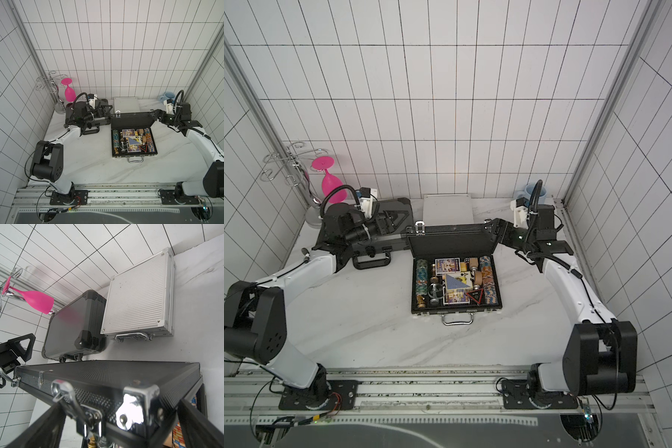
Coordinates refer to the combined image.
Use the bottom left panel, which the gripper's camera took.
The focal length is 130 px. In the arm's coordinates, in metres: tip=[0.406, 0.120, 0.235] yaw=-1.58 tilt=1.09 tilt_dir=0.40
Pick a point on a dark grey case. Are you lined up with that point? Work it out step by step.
Dark grey case: at (70, 328)
Going straight down, the gripper lands at: (122, 407)
Error right in the picture ≈ -0.331 m
Error up in the picture ≈ 0.240 m
Picture right, in the arm's axes = (cos(yaw), sin(yaw)) = (cos(-1.58), sin(-1.58)) = (-0.009, -1.000)
Picture up, in the arm's axes = (-sin(yaw), cos(yaw)) = (1.000, -0.009)
Move = error right · picture right + error up · picture up = -0.331 · (-0.009, -1.000) + 0.240 · (1.000, -0.009) = (0.243, 0.329) m
New position = tip + move = (0.406, 0.120) + (0.243, 0.329) = (0.649, 0.449) m
Distance to move = √(0.243² + 0.329²) = 0.409 m
Lined up (within 0.02 m)? 0.409 ≥ 0.02, so no
